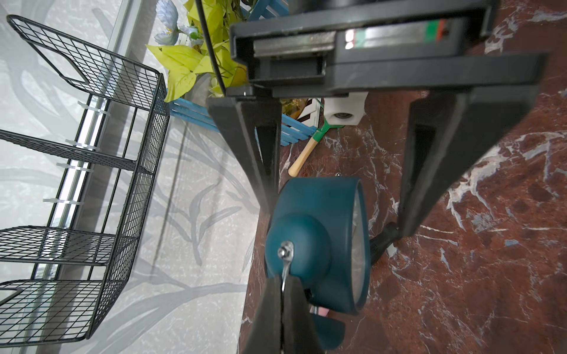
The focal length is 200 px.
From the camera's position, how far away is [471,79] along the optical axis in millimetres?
67

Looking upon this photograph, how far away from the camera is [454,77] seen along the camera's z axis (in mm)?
68

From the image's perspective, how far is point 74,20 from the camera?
404 mm

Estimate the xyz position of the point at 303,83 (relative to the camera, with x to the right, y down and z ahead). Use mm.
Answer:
(10, -41, 94)

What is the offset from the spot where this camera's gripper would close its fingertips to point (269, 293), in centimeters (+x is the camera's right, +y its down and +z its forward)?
(-0.6, -0.5, -1.3)

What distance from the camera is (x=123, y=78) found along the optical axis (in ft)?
1.362

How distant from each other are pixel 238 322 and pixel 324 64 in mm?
646

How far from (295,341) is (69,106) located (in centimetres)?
56.3

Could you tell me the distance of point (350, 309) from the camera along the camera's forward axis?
0.094 meters

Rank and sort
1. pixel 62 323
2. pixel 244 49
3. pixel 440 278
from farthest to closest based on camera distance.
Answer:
pixel 62 323, pixel 440 278, pixel 244 49

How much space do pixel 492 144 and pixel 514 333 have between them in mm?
192

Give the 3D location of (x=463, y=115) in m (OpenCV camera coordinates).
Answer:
(0.065, -0.021, 0.072)

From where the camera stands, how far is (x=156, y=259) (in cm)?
46.1

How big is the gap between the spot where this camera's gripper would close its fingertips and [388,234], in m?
0.196

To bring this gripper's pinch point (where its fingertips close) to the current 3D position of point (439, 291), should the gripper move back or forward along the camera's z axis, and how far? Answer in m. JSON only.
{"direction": "forward", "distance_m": 0.111}

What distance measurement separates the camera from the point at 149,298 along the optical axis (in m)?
0.450

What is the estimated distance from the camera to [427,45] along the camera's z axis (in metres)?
0.068

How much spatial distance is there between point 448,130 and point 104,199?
1.800ft

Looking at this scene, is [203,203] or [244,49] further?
[203,203]

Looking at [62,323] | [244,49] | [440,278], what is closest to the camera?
[244,49]

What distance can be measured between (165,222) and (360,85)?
1.714ft

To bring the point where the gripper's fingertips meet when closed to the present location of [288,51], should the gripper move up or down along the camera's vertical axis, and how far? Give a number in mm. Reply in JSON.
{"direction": "up", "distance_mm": 100}

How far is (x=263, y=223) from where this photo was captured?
531mm

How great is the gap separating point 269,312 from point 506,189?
0.240 metres

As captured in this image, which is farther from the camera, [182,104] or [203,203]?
[203,203]

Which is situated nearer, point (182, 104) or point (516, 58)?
point (516, 58)

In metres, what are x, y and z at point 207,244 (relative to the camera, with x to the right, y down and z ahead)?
(-0.196, 0.170, 0.523)
